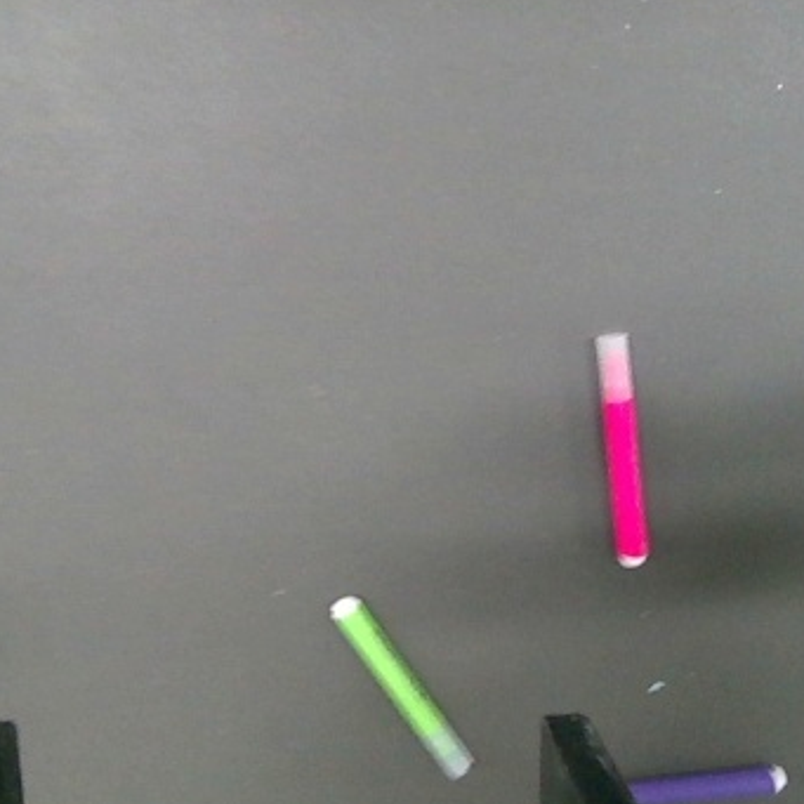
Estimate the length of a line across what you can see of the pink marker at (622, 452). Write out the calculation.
True size ≈ 13.2 cm
Edges: (611, 336), (634, 566)
Apparent size = sqrt((634 - 611)^2 + (566 - 336)^2) = 231 px
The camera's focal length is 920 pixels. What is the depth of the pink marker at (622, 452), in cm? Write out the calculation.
Depth = focal length * true size / apparent size = 920 * 13.2 / 231 = 52.6 cm
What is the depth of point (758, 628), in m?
0.535
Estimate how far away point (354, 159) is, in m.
0.472
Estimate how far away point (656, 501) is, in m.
0.517
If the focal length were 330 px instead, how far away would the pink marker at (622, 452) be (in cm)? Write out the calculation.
Depth = focal length * true size / apparent size = 330 * 13.2 / 231 = 18.9 cm
